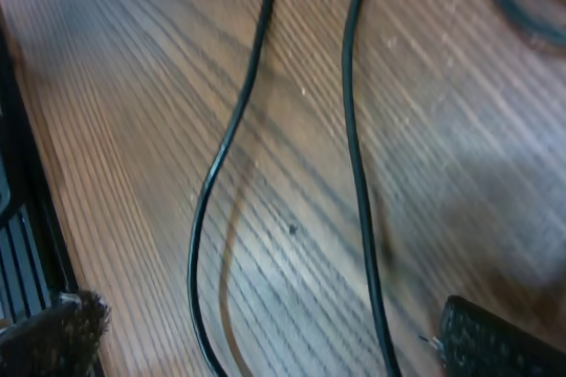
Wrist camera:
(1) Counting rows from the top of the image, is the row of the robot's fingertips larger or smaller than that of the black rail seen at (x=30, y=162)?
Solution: Larger.
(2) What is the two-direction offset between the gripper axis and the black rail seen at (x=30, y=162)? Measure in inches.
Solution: Left by 7.8in / down by 0.9in.
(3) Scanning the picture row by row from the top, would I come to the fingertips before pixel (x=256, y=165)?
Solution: No.
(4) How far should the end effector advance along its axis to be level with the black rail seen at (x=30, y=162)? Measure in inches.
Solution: 7.1in.
